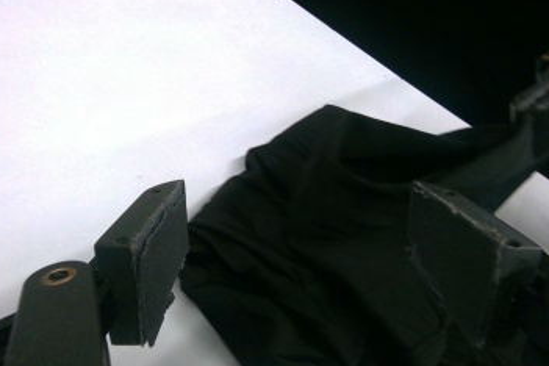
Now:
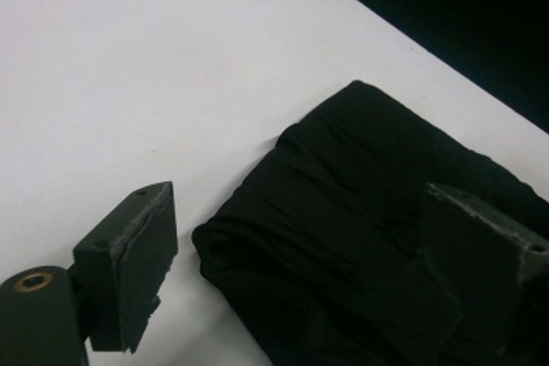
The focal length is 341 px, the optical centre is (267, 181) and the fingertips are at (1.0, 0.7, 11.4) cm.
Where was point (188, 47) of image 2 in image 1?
[171, 78]
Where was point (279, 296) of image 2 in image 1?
[252, 309]
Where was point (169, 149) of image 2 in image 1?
[152, 174]
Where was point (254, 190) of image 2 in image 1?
[222, 205]
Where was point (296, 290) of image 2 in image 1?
[268, 303]
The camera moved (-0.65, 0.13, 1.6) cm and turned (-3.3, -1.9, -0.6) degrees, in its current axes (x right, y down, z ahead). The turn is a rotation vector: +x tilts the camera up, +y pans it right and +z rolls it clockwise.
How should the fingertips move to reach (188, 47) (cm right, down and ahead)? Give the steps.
In image 1: (171, 78)
Lens distortion: small
With the camera's turn undone = (171, 78) rotated by (3.3, 1.9, 0.6) degrees = (183, 56)
Parallax in y = 56 - 47 = 9 px, too small to triangulate
Depth by eye ≈ 23.3 cm
Right of the camera = (x - centre x) * depth / focal length = (188 - 267) * 23.3 / 341 = -5.4 cm
Down from the camera = (y - centre y) * depth / focal length = (47 - 181) * 23.3 / 341 = -9.2 cm
Offset = (right, down, depth) - fingertips = (-5.4, -9.2, 23.3) - (1.0, 0.7, 11.4) = (-6.4, -9.9, 11.9) cm
Between the fingers? no
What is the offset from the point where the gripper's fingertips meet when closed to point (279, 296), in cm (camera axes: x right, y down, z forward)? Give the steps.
In image 1: (252, 309)
Lens distortion: small
With the camera's turn undone = (252, 309) rotated by (3.3, 1.9, 0.6) degrees = (262, 287)
Parallax in x = 262 - 279 = -17 px
Pixels from centre = 262 - 267 = -5 px
Depth = (focal length * move right - pixels from centre * move ahead) / parallax = (341 * (-0.65) - (-5) * 1.6) / (-17) = (-221.65 - (-8)) / (-17) = -213.65 / (-17) = 12.6 cm
Right of the camera = (x - centre x) * depth / focal length = (279 - 267) * 12.6 / 341 = 0.4 cm
Down from the camera = (y - centre y) * depth / focal length = (296 - 181) * 12.6 / 341 = 4.2 cm
Offset = (right, down, depth) - fingertips = (0.4, 4.2, 12.6) - (1.0, 0.7, 11.4) = (-0.6, 3.5, 1.2) cm
Between the fingers? no
